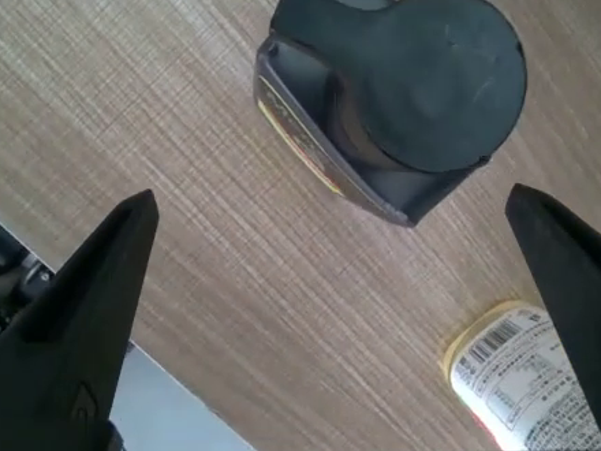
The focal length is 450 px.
how far is point 93,89 from the barcode label at pixel 492,342 in real life
Reply in plain English.
Answer: Straight-line distance, the barcode label at pixel 492,342 to point 93,89: 8.6 in.
how far is point 424,263 from point 547,349 in real life
Tell me briefly.
Answer: Straight-line distance, point 547,349 to point 424,263: 2.6 in.
how far is point 99,189 from point 279,265 in real life
Tell me briefly.
Answer: Straight-line distance, point 279,265 to point 99,189: 3.6 in.
how far is point 331,360 from point 92,412 in real life
Tell me briefly.
Answer: Straight-line distance, point 92,412 to point 331,360: 6.5 in.
